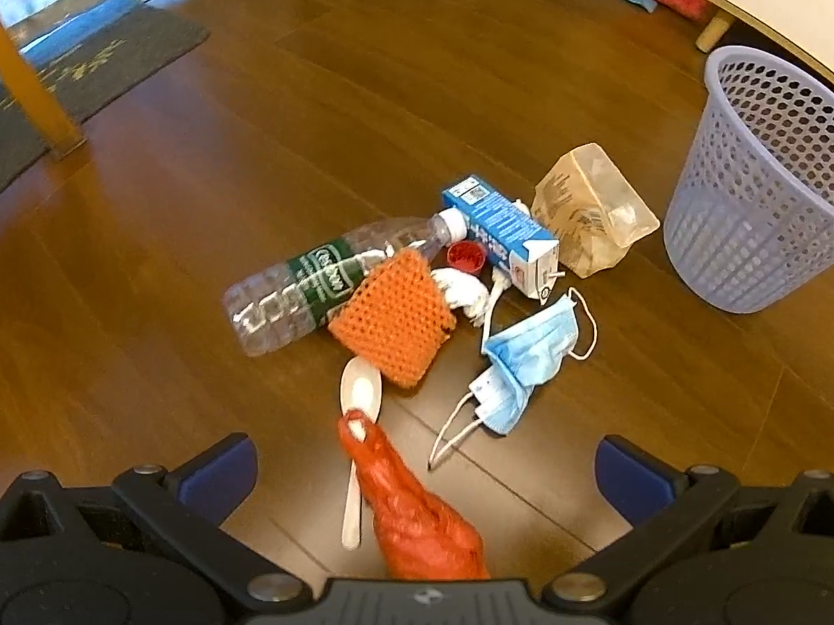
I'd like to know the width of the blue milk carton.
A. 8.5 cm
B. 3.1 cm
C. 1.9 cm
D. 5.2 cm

D. 5.2 cm

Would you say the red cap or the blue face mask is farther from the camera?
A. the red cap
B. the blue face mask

A. the red cap

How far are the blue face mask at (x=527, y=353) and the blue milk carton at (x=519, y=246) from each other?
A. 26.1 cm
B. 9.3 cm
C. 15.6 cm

B. 9.3 cm

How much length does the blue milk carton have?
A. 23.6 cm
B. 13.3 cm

B. 13.3 cm

